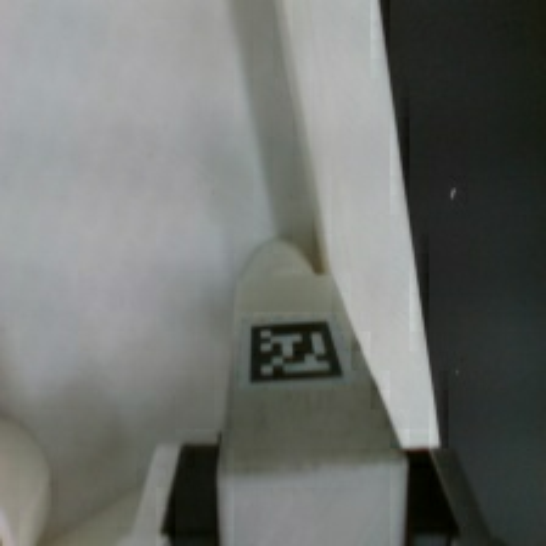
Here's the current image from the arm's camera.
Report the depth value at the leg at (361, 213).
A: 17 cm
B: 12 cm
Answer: B
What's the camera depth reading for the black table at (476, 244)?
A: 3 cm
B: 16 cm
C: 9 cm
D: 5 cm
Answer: B
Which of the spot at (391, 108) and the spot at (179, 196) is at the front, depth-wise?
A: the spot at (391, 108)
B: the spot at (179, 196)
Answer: A
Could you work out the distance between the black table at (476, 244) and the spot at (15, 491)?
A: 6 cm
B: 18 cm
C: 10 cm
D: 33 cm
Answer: B
